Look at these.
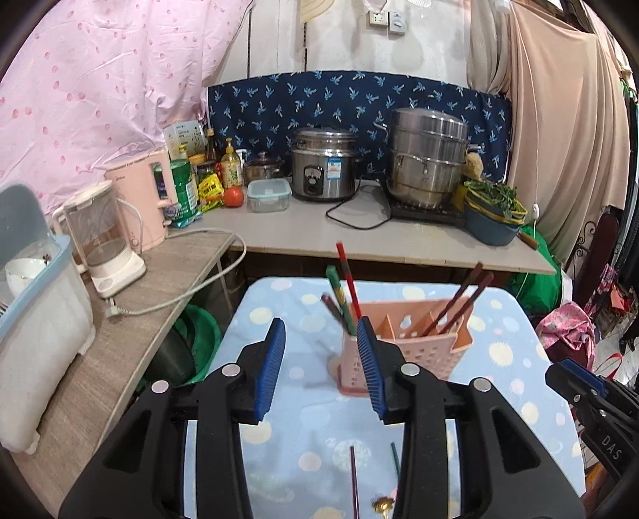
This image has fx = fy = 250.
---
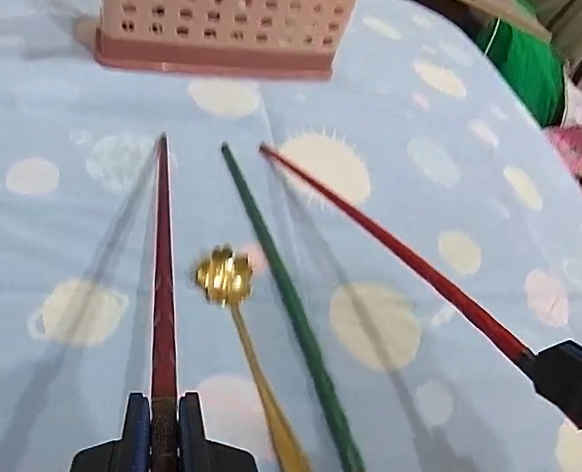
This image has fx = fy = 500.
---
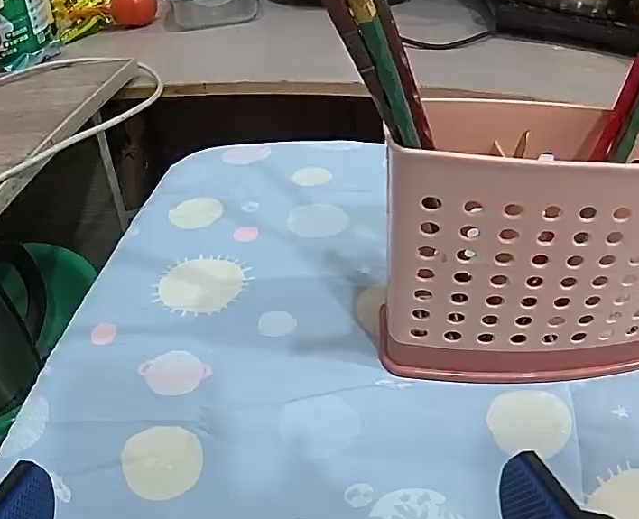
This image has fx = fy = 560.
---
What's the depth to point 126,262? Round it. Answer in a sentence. From where the picture was taken, point 126,262 is about 0.41m away.
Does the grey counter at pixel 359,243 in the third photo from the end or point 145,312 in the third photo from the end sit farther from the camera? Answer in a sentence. Of the grey counter at pixel 359,243 in the third photo from the end and point 145,312 in the third photo from the end, the more distant from the viewpoint is the grey counter at pixel 359,243 in the third photo from the end.
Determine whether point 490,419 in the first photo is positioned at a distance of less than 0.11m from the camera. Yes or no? Yes.
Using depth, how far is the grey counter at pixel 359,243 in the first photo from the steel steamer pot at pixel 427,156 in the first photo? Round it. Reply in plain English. Straight-line distance, the grey counter at pixel 359,243 in the first photo to the steel steamer pot at pixel 427,156 in the first photo: 0.35m.
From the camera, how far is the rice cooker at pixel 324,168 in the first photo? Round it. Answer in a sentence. The rice cooker at pixel 324,168 in the first photo lies at roughly 0.79m from the camera.
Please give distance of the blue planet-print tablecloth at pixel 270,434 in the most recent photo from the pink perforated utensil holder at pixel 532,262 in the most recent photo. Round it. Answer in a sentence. The pink perforated utensil holder at pixel 532,262 in the most recent photo lies at a distance from the blue planet-print tablecloth at pixel 270,434 in the most recent photo of about 0.16m.
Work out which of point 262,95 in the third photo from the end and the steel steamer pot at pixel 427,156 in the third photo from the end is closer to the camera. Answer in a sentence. Depth-wise, of point 262,95 in the third photo from the end and the steel steamer pot at pixel 427,156 in the third photo from the end, the nearer is the steel steamer pot at pixel 427,156 in the third photo from the end.
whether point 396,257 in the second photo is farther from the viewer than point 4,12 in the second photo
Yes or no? No.
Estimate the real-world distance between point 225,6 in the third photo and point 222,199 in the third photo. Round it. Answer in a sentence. The segment joining point 225,6 in the third photo and point 222,199 in the third photo has a length of 0.41m.
